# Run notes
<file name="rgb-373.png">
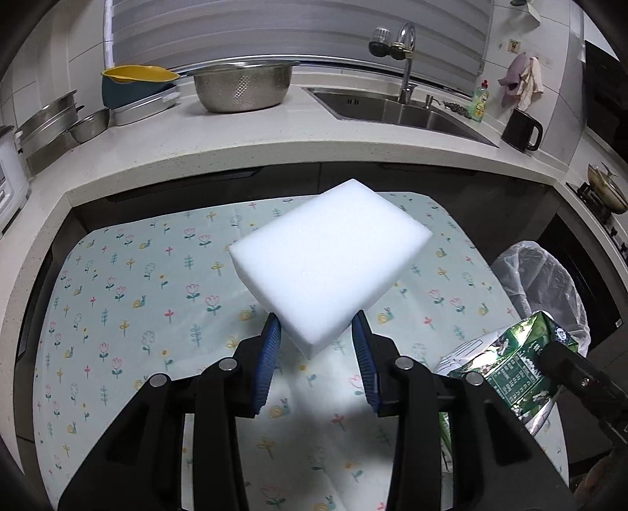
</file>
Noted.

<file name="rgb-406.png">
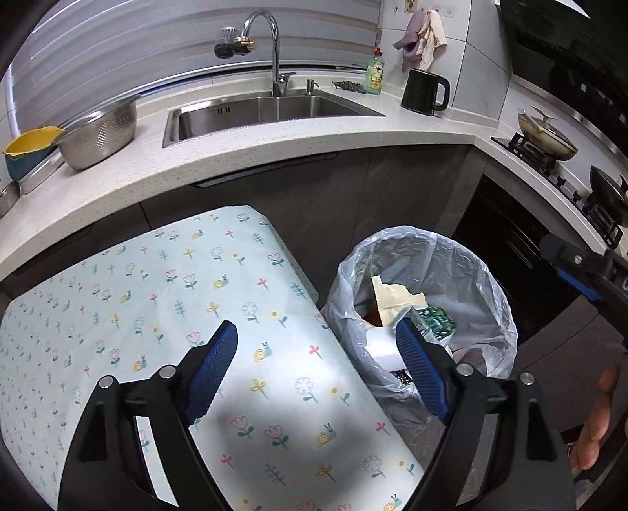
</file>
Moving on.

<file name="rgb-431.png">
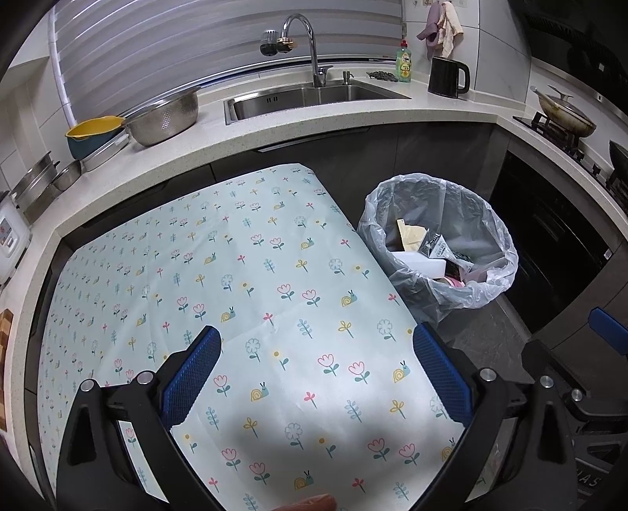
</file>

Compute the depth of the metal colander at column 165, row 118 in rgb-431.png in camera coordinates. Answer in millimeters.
492
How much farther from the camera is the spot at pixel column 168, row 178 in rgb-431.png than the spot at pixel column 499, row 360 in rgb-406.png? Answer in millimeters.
252
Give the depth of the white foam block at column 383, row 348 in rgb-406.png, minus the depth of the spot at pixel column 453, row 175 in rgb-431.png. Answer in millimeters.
-511
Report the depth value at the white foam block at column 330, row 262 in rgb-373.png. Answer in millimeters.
118
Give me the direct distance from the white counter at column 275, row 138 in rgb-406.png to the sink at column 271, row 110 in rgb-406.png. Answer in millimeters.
478
